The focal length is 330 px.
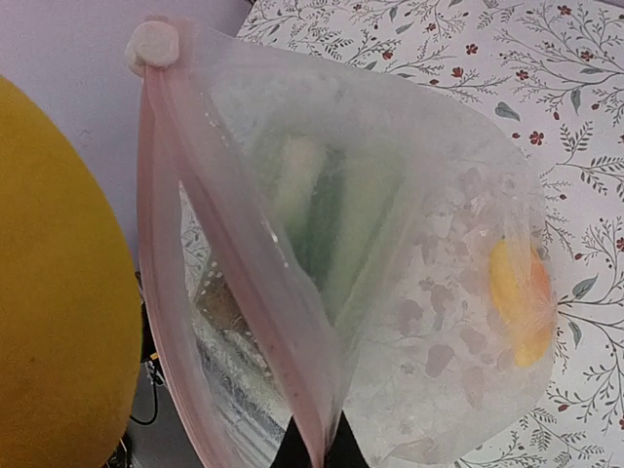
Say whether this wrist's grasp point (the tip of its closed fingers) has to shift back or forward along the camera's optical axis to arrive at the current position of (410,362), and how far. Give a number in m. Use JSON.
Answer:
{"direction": "forward", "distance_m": 0.189}

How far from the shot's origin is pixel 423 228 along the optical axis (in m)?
0.292

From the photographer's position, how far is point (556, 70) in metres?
0.276

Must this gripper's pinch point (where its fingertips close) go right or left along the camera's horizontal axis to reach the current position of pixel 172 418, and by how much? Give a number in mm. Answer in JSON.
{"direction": "left", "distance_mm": 290}

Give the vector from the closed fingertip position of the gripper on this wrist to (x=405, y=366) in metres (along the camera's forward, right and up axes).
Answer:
(0.191, 0.083, -0.072)

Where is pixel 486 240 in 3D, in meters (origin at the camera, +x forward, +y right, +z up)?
(0.273, 0.155, -0.007)

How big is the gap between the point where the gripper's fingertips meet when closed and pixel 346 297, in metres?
0.214

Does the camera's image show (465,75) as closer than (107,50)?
Yes

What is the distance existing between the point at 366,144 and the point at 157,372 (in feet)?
1.998

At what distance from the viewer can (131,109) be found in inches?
22.95

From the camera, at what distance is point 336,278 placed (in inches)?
12.15

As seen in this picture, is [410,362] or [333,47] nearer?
[410,362]

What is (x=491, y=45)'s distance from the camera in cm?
32.2

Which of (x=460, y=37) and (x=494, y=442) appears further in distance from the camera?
(x=460, y=37)

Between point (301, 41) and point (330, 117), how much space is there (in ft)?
0.867

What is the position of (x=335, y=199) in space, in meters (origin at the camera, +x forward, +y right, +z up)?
(0.321, 0.021, 0.032)

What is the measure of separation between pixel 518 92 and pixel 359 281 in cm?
27.6

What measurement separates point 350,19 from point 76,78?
506 mm

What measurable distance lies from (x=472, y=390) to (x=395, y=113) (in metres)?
0.278

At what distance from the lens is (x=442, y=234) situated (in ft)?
0.940

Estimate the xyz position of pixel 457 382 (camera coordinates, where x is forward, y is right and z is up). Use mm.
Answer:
(263, 131, -137)

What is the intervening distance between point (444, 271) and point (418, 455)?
0.187 meters

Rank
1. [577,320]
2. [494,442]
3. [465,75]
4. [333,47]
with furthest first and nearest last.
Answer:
[333,47], [465,75], [494,442], [577,320]

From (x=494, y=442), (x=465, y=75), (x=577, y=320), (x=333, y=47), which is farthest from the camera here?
(x=333, y=47)

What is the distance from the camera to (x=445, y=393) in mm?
266

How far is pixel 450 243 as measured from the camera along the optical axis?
0.930ft

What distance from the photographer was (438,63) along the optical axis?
0.361 metres
